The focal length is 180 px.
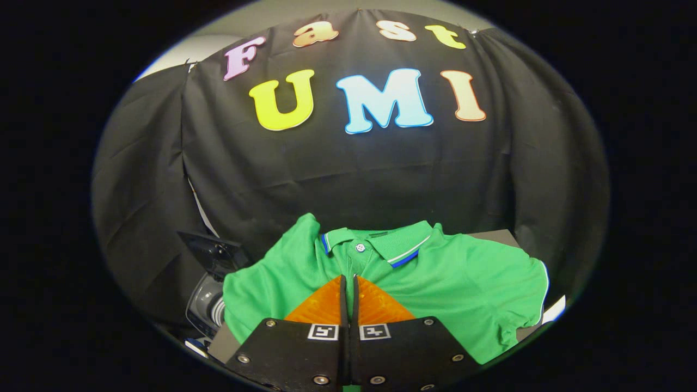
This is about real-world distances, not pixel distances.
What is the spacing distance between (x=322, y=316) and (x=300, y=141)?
0.76 meters

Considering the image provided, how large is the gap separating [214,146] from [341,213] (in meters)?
0.76

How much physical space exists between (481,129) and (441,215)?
48.9 centimetres

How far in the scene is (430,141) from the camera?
2.025 ft

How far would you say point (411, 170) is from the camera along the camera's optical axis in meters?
0.70

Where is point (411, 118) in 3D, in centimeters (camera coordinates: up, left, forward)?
(37.4, -22.4, 59.2)

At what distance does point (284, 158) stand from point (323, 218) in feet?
1.23

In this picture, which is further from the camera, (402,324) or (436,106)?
(436,106)

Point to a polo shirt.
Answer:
(436, 283)

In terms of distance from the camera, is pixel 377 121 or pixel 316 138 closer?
pixel 377 121

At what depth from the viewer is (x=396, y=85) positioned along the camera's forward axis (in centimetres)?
53.2

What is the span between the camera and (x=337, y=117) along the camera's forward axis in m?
0.66

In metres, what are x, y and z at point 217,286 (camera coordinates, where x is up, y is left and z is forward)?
(-0.330, 0.471, 0.410)

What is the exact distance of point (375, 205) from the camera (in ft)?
2.65

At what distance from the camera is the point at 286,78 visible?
56.1cm

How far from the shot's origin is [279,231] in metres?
0.88

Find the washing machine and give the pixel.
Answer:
(209, 297)

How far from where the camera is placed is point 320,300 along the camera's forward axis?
10.4 cm

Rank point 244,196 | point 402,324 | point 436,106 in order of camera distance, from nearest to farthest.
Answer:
point 402,324
point 436,106
point 244,196
